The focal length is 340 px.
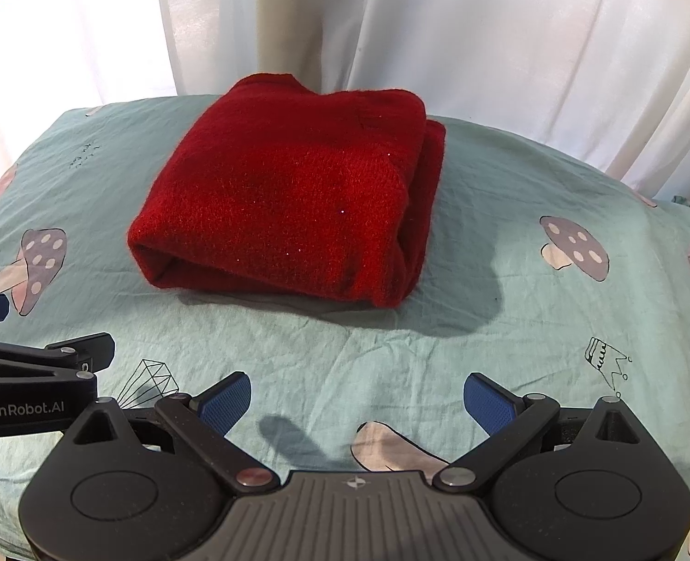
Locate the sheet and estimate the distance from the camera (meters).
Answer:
(514,315), 0.262 meters

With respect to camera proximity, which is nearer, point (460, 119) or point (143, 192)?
point (143, 192)

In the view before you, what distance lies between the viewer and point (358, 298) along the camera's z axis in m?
0.222

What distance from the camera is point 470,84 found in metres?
0.449

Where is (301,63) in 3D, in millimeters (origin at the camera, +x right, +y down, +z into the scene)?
(-68, -336, 455)

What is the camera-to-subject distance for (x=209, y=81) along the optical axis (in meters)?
0.495

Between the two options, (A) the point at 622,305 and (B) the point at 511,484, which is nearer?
(B) the point at 511,484

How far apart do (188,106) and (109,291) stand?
0.360m

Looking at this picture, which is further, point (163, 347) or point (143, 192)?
point (143, 192)

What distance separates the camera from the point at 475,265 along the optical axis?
11.44 inches

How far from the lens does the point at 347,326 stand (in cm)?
25.0

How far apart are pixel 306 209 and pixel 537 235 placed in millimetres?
254

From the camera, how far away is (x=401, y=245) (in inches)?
8.75

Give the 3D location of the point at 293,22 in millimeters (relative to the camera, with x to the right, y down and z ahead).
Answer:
(-76, -373, 392)

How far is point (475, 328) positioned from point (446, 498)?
8.67 inches

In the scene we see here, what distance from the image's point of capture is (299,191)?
208 millimetres

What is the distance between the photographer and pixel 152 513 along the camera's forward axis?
0.041 meters

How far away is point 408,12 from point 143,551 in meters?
0.549
